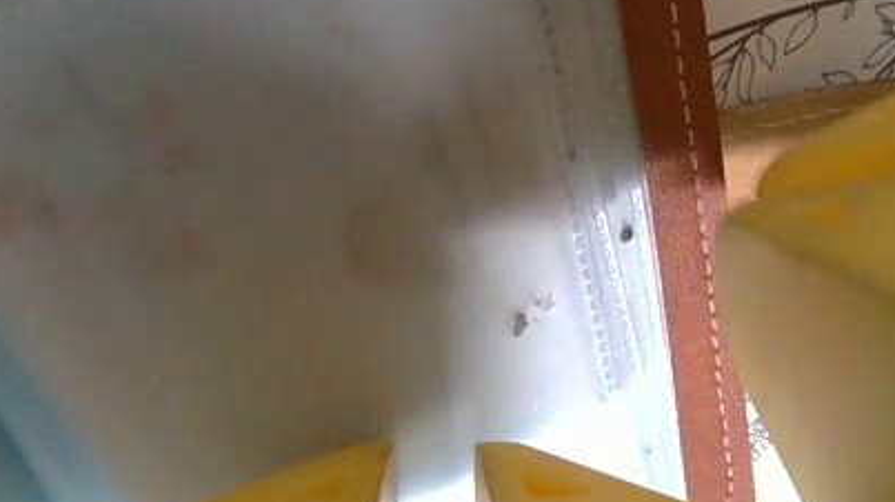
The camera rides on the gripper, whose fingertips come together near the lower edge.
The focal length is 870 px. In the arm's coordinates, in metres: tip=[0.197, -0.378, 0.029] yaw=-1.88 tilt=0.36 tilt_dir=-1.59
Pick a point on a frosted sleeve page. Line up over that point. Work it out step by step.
Frosted sleeve page: at (258, 185)
Spot straight below the gripper: (419, 448)
Gap right in the picture ≈ -0.015 m
Gap up in the picture ≈ 0.035 m
Picture right, in the arm's axes = (cos(yaw), sin(yaw)) = (cos(-1.88), sin(-1.88)) = (-0.304, -0.953)
Picture up, in the arm's axes = (-sin(yaw), cos(yaw)) = (0.953, -0.304)
Move = gap right · picture right + gap up · picture up = -0.015 · (-0.304, -0.953) + 0.035 · (0.953, -0.304) = (0.038, 0.004) m
New position = tip + move = (0.197, -0.378) + (0.038, 0.004) = (0.235, -0.374) m
Distance to move = √(0.038² + 0.004²) = 0.038 m
Already lined up (within 0.02 m)? 0.038 ≥ 0.02, so no
